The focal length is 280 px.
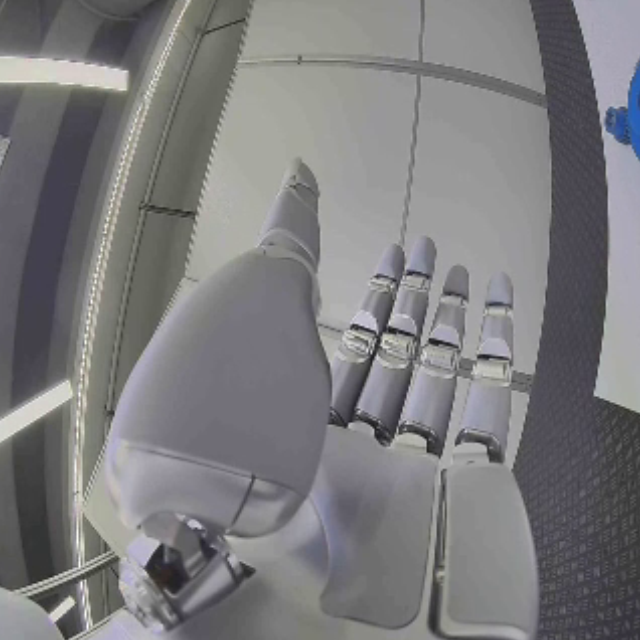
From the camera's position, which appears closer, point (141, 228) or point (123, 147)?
point (123, 147)

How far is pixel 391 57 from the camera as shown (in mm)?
806

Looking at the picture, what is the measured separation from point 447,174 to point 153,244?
6.184 feet

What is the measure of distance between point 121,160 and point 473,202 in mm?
1858

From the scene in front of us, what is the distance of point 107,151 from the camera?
1.229 metres

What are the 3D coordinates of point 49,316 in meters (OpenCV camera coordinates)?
(-1.803, 0.063, 1.287)

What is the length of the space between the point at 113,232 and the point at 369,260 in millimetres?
1645

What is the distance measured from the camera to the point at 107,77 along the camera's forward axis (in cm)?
91.1

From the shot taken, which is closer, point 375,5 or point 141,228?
point 375,5

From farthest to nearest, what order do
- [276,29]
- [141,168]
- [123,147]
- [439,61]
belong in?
[141,168], [123,147], [276,29], [439,61]

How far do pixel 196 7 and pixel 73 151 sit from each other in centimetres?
142.6

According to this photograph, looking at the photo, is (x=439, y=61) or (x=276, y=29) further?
(x=276, y=29)

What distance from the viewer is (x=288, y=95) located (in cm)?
94.3

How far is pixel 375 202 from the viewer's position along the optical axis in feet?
2.805

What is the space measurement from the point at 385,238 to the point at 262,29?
102.0 cm

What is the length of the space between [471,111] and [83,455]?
9.096ft

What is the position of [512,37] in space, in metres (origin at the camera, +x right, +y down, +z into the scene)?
(0.749, -0.790, 0.649)

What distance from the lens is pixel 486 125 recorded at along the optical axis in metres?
0.724

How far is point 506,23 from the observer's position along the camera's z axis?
2.126 ft

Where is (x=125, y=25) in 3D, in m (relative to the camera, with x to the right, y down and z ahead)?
(-1.476, -1.768, 1.231)

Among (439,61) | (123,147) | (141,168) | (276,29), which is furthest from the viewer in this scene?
(141,168)

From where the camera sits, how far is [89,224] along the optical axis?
124.4 centimetres

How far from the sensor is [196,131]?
5.432ft
